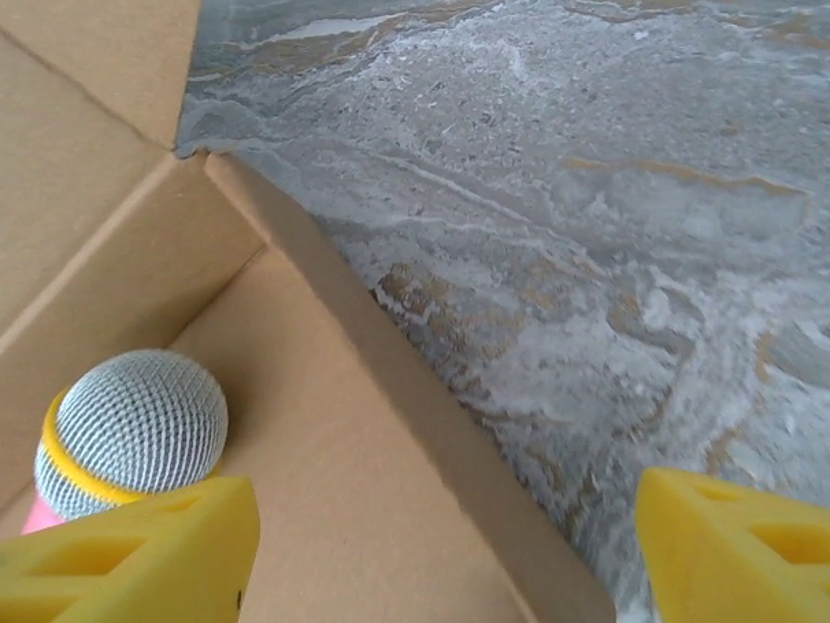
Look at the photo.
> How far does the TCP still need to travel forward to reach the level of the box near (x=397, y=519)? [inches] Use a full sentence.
Looking down the gripper's axis, the fingertips are behind the box near (x=397, y=519) by 2.1 in.
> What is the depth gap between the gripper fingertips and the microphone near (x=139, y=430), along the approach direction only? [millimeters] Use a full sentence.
The axial distance from the jaws to the microphone near (x=139, y=430) is 51 mm.
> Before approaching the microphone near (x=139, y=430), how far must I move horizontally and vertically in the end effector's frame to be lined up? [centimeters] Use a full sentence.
It's 8.6 cm to the left and 2.7 cm down in the gripper's frame.
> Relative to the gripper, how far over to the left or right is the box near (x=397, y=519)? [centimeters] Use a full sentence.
The left/right gap between the gripper fingers and the box near (x=397, y=519) measures 1.4 cm to the left.
